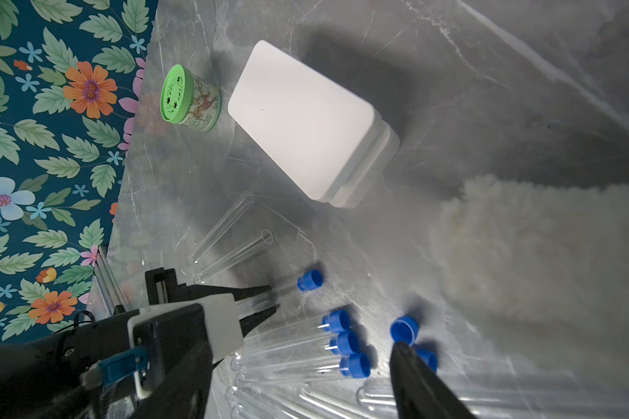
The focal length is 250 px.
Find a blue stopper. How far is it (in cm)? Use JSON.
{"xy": [310, 280], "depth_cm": 21.4}
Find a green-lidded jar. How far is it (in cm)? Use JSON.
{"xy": [190, 104], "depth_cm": 30.7}
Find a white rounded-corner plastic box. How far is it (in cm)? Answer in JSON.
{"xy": [322, 132], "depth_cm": 16.5}
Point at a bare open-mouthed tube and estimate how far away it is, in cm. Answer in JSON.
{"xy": [246, 199], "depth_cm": 29.1}
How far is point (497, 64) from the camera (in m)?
0.15
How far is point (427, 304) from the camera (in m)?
0.17
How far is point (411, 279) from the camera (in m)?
0.17
